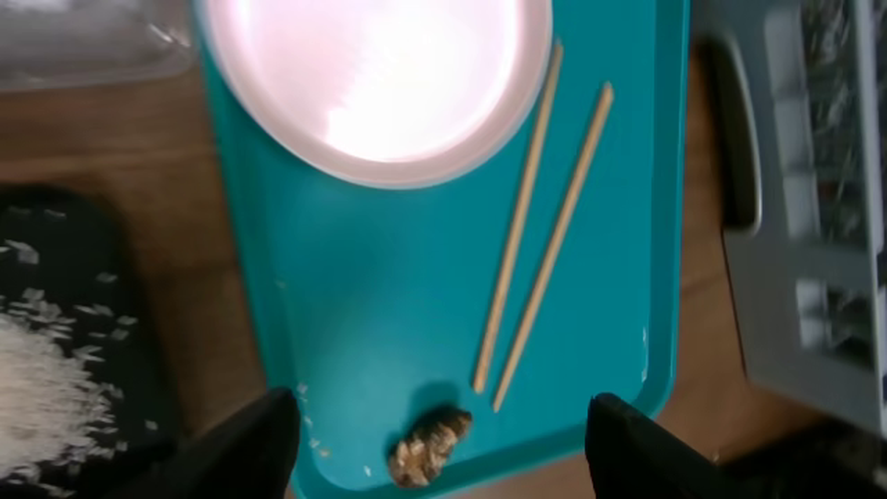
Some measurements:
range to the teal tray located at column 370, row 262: 28.4 cm
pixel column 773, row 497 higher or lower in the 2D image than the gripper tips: Lower
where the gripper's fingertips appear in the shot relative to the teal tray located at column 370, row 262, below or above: Below
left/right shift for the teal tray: Left: 4.7 cm
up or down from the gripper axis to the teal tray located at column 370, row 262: Down
